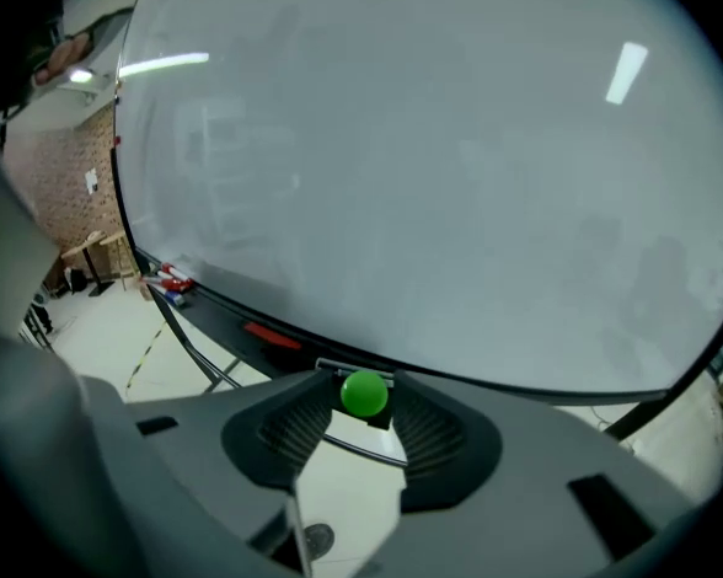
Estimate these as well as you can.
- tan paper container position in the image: Not in frame
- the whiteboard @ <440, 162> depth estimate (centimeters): 16.1
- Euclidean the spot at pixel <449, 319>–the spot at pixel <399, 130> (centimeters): 24.1
